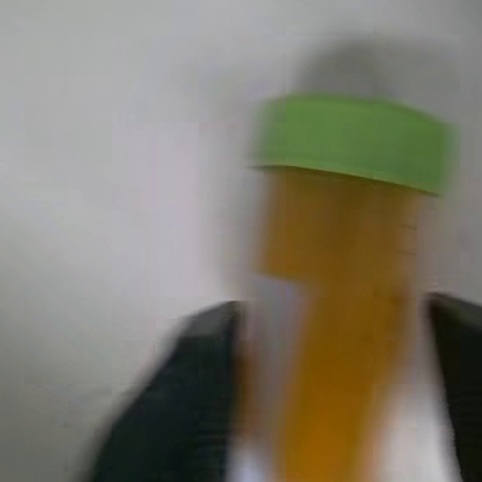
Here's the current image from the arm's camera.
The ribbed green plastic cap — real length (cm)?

3.4 centimetres

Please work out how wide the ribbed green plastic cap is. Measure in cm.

1.3 centimetres

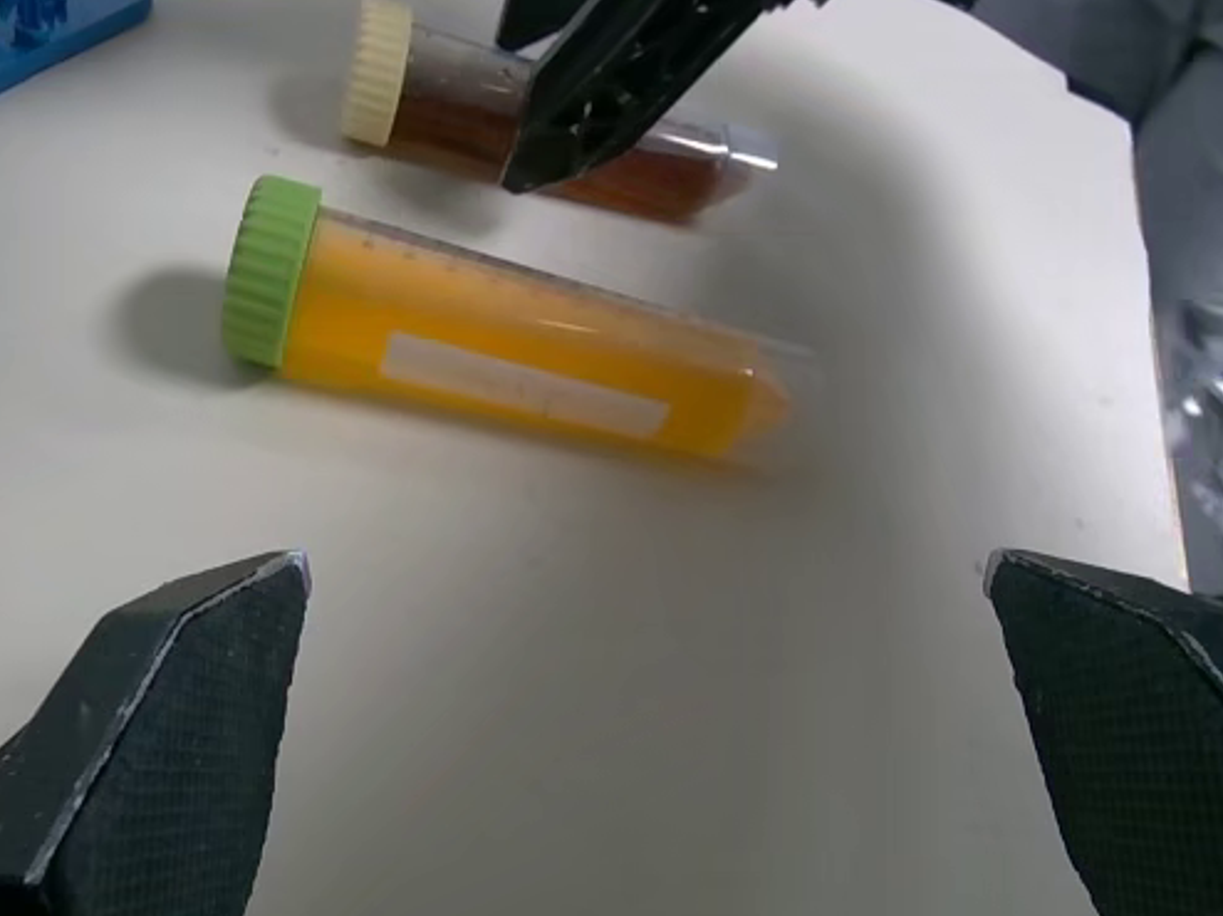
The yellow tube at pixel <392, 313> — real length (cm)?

11.6 centimetres

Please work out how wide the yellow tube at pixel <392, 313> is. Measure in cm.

3.0 centimetres

